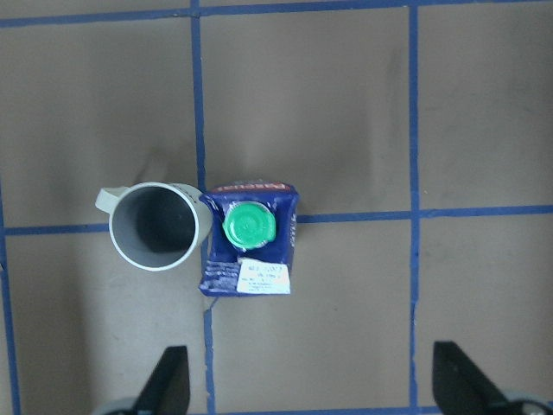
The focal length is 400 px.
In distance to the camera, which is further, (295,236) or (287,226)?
(295,236)

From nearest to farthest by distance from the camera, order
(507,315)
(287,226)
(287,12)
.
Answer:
(287,226), (287,12), (507,315)

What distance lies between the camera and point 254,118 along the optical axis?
1.502 feet

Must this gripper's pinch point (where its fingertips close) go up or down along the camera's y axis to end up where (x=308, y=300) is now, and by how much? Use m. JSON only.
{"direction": "down", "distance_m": 0.054}

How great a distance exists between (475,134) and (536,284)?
0.194m

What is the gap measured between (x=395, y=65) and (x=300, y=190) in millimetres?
178

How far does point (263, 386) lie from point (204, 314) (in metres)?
0.115

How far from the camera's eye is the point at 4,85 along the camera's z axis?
0.456m

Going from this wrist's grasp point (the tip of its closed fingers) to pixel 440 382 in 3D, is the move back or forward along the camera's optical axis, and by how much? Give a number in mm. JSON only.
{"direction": "back", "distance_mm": 21}

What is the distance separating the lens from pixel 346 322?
0.478 meters

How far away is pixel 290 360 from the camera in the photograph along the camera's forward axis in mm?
483

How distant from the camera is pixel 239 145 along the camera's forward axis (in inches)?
18.14

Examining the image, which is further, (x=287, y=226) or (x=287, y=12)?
(x=287, y=12)

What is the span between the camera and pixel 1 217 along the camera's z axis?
469 mm

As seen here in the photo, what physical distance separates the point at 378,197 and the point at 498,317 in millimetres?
206

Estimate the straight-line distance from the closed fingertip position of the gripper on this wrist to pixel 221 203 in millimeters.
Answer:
143

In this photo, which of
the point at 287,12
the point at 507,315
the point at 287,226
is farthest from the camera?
the point at 507,315

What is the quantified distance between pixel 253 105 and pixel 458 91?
23.4 cm

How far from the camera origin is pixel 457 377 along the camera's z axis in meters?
0.124

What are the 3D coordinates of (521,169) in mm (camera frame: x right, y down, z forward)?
(278, -42, 462)

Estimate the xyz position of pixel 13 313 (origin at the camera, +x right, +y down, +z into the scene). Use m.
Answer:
(-0.323, 0.131, 0.478)

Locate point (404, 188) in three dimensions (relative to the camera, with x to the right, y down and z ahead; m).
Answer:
(0.143, -0.018, 0.464)

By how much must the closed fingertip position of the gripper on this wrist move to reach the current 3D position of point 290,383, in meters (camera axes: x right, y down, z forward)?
(0.000, 0.157, 0.326)

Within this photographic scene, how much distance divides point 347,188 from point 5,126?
15.87 inches

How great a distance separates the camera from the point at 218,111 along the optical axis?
1.500 ft

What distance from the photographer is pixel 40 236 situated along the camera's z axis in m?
0.470
